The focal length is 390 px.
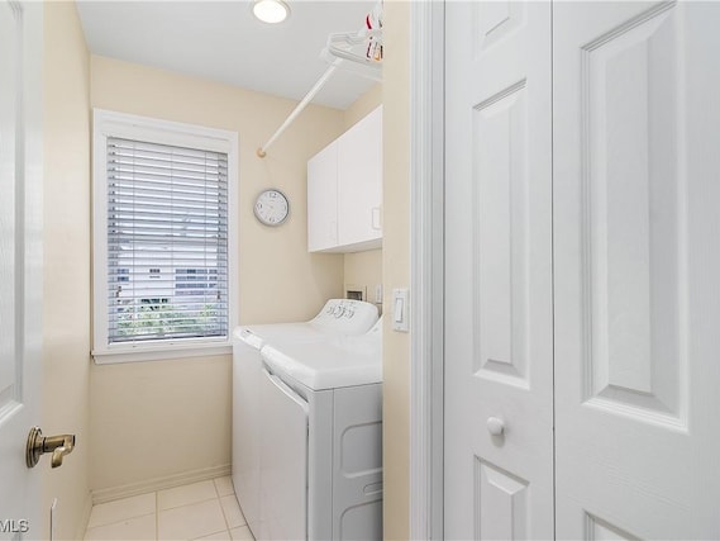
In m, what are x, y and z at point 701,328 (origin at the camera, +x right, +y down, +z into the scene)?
(0.49, 0.08, 0.59)

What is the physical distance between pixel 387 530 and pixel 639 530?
736 millimetres

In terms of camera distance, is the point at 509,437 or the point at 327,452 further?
the point at 327,452

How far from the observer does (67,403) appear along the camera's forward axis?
156 centimetres

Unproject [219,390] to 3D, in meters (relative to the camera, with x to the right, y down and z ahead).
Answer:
(-0.92, 0.79, 2.53)

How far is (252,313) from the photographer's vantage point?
265cm

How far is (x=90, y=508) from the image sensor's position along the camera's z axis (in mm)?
2122

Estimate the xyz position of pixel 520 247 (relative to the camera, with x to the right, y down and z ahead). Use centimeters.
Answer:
(34, -5, 86)

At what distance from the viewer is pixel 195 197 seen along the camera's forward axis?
8.32 feet

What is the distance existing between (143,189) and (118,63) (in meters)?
0.74

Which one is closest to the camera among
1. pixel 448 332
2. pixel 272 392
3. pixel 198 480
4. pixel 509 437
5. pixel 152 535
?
pixel 509 437

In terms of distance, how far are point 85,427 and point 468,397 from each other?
6.94ft

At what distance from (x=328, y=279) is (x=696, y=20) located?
247 cm

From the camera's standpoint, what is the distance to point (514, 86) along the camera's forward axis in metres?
0.87

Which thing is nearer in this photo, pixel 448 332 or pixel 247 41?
pixel 448 332

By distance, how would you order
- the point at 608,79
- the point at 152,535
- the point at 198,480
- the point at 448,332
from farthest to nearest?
the point at 198,480 > the point at 152,535 > the point at 448,332 > the point at 608,79

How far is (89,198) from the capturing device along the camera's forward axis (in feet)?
7.09

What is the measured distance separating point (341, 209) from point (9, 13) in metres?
1.72

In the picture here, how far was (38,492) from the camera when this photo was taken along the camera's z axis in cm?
77

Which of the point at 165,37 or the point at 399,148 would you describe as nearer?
the point at 399,148

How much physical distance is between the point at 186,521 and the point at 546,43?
2.56 meters

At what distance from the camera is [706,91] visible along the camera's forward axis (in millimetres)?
588

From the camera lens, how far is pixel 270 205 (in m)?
2.71
